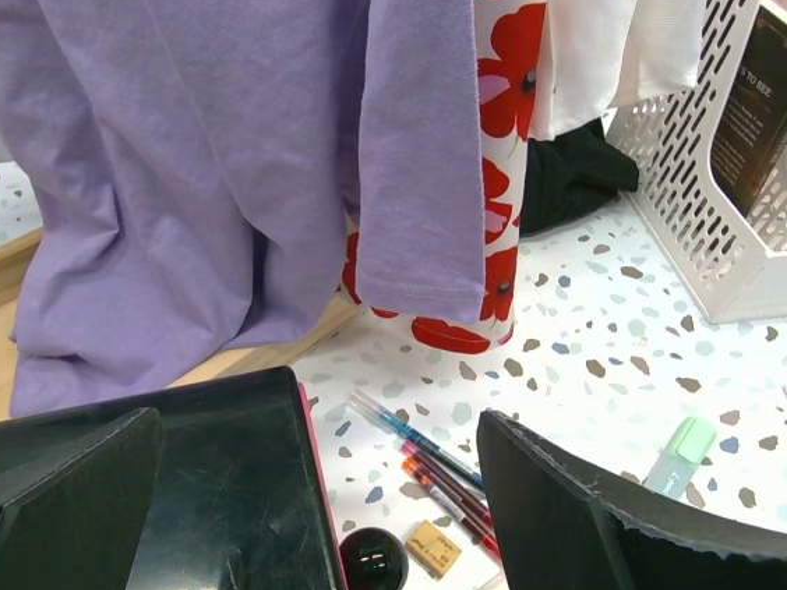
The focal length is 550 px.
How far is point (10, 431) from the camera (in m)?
0.23
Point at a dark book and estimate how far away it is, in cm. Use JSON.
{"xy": [751, 135], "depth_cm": 45.3}
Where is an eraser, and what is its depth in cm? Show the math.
Position in the image: (429, 544)
Endpoints: (414, 533), (451, 566)
Apparent span = sqrt((451 - 414)^2 + (566 - 533)^2) = 50 px
Real span ≈ 3.1 cm
Distance = focal length * real span / apparent span = 550 * 3.1 / 50 = 34.1 cm
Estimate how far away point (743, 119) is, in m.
0.45
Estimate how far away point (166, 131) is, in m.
0.32
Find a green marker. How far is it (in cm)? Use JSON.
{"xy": [670, 474], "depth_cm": 39.9}
